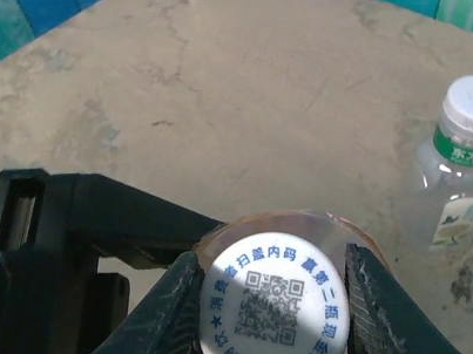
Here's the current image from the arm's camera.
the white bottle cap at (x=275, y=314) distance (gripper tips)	1.5 centimetres
